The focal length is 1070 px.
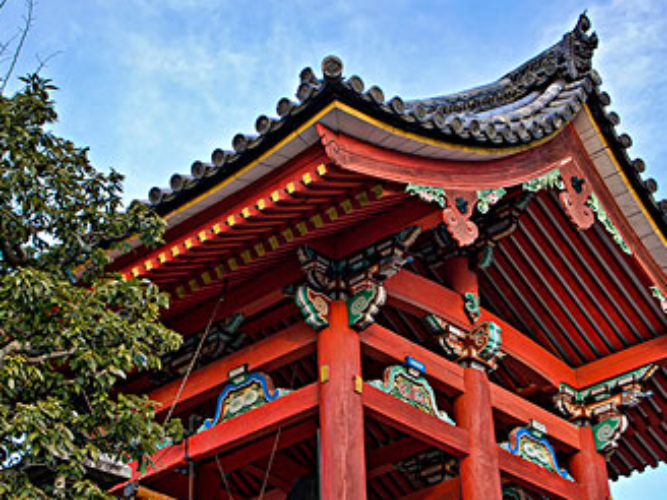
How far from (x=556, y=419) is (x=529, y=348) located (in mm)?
861

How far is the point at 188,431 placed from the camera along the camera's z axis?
12.4m

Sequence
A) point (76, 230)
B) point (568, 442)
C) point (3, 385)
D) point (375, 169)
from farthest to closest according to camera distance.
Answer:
point (568, 442)
point (375, 169)
point (76, 230)
point (3, 385)

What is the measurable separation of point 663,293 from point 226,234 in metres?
5.71

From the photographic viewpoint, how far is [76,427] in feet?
23.0

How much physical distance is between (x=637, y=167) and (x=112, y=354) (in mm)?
7521

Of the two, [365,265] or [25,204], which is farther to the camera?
[365,265]

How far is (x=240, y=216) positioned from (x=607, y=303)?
18.1 ft

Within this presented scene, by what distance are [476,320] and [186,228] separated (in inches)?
134

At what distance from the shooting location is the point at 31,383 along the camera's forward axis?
6892 millimetres

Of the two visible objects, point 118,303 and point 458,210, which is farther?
point 458,210

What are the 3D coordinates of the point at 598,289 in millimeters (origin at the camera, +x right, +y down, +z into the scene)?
(3156, 475, 13180)

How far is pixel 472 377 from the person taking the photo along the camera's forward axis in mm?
11233

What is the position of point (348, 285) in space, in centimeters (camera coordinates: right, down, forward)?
(14, 34, 1027)

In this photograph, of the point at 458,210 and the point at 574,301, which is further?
the point at 574,301

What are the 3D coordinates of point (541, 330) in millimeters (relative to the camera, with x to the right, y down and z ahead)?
(2524, 979, 13352)

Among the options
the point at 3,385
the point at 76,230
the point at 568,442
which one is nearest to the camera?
the point at 3,385

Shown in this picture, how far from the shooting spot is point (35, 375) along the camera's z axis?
6.85m

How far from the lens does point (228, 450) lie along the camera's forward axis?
10930 mm

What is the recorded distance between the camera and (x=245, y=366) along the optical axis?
10.8 metres

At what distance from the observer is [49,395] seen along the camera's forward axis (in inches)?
284

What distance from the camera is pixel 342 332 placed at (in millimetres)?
10096

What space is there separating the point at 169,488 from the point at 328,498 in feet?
12.7
